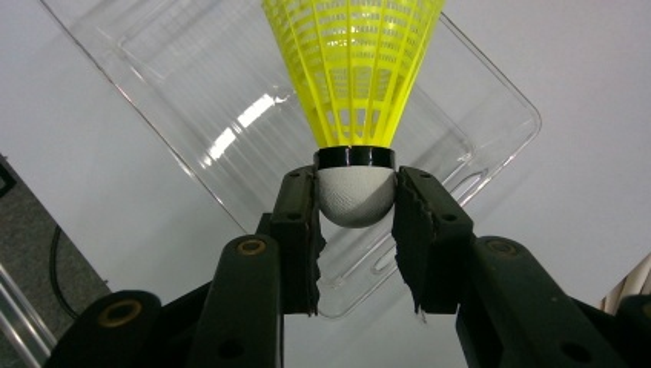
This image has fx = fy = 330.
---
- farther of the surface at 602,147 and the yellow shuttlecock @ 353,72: the surface at 602,147
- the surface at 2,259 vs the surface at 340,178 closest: the surface at 340,178
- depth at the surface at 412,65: 9.0 cm
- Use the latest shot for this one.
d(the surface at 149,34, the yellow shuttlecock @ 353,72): 23.4 cm
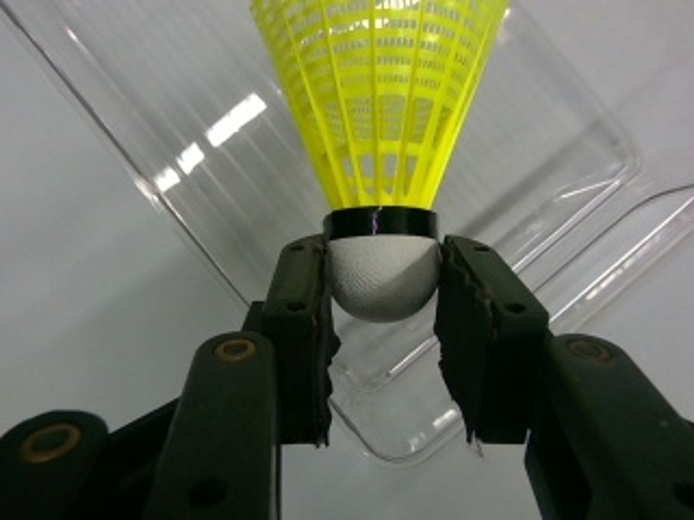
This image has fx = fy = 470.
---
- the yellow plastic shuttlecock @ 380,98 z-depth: 8.7 cm
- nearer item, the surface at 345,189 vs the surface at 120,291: the surface at 345,189
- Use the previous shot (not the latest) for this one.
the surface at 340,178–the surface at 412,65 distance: 3.6 cm
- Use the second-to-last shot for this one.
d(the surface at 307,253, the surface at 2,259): 120.3 cm
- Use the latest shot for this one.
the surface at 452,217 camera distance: 19.2 cm
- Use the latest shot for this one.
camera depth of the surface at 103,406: 18.2 cm
